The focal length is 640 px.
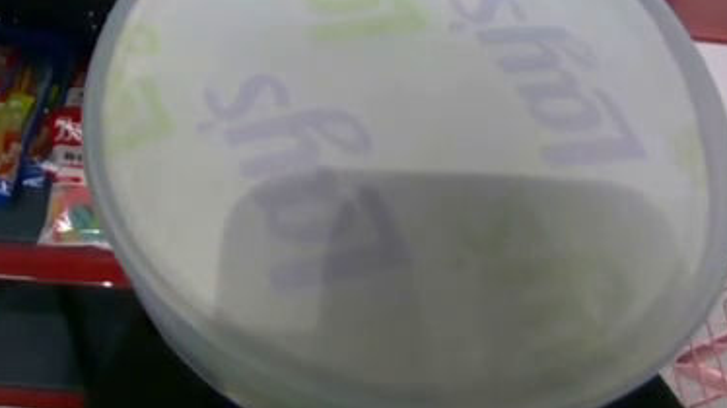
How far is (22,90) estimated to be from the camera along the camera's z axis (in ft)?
2.30

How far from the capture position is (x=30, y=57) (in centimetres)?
72.3

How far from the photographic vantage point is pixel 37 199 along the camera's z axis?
26.15 inches

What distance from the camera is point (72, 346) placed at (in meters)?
0.98

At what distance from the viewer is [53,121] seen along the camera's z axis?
2.282 ft

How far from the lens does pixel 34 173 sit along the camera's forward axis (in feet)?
2.21

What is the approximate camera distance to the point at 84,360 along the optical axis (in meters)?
0.97

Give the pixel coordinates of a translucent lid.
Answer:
(418, 156)
